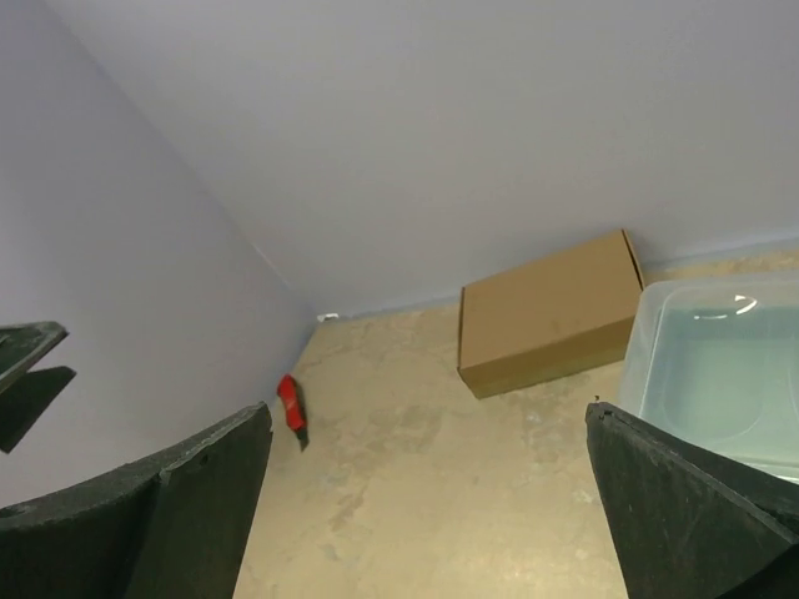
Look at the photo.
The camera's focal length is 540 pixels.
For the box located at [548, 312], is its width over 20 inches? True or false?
False
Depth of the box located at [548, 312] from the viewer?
28.5 inches
